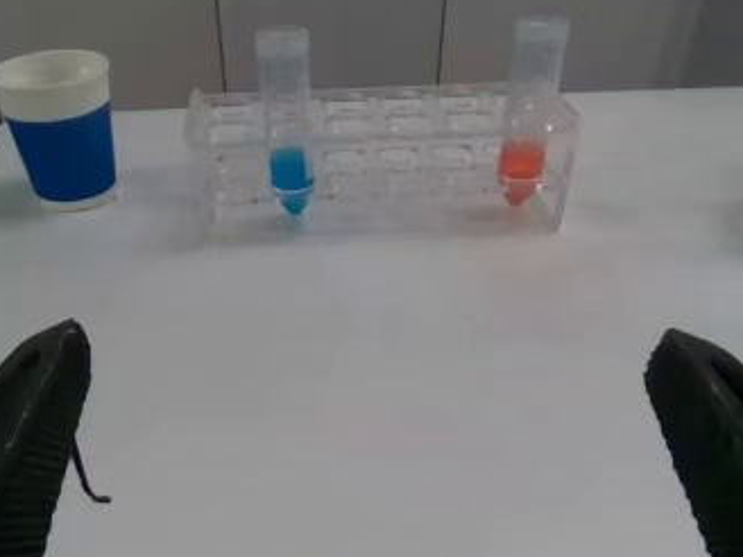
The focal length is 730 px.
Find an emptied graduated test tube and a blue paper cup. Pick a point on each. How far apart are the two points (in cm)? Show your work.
Emptied graduated test tube: pixel (284, 75), depth ≈ 43.8 cm
Blue paper cup: pixel (73, 175), depth ≈ 49.9 cm
Offset in the image plane ≈ 15.1 cm
Depth offset = 49.9 - 43.8 = 6.1 cm
Distance = sqrt(offset in the image plane^2 + depth offset^2) = sqrt(15.1^2 + 6.1^2) = 16.3 cm
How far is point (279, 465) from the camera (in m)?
0.330
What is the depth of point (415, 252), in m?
0.459
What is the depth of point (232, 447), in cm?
34.0
